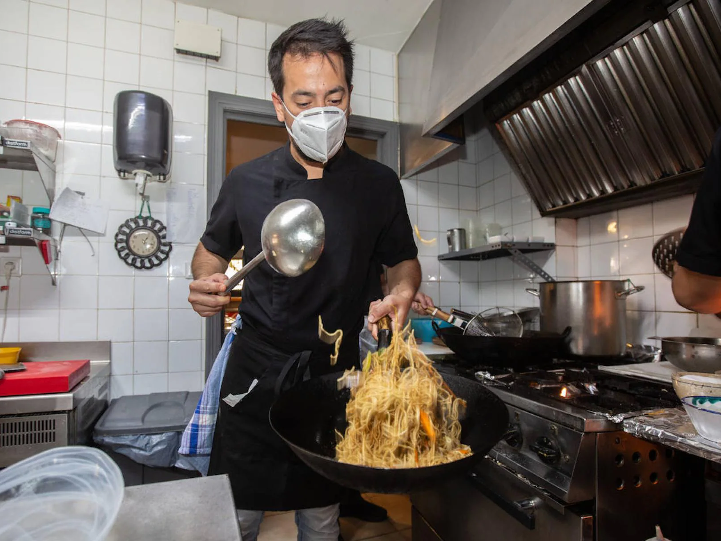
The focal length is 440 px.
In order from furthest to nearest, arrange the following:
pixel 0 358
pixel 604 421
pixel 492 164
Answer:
pixel 492 164 > pixel 0 358 > pixel 604 421

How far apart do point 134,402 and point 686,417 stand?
2434mm

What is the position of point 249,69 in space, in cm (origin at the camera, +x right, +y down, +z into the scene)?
(-75, -135, 287)

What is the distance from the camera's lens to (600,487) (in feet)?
4.35

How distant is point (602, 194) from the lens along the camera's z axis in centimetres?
235

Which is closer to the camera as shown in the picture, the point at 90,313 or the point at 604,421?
the point at 604,421

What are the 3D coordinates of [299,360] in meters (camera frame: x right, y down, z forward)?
(-0.21, 0.30, 1.47)

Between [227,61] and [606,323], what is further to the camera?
[227,61]

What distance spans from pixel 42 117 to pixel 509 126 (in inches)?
107

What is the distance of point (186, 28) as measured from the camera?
8.76ft

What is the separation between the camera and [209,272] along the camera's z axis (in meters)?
1.64

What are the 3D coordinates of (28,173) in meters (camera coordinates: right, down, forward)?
(-1.88, -0.55, 2.34)

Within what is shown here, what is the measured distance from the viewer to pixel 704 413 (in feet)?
3.78

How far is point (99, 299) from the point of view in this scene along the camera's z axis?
2470 mm

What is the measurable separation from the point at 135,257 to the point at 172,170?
23.1 inches

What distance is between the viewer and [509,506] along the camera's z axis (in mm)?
1457

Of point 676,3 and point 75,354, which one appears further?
point 75,354

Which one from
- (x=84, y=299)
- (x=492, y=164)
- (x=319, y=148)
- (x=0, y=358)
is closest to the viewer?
(x=319, y=148)

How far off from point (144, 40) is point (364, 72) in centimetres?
150

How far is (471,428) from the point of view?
1.28 meters

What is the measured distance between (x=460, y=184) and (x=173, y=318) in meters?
2.31

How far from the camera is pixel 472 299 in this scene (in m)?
3.42

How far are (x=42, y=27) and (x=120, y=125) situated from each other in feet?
2.76
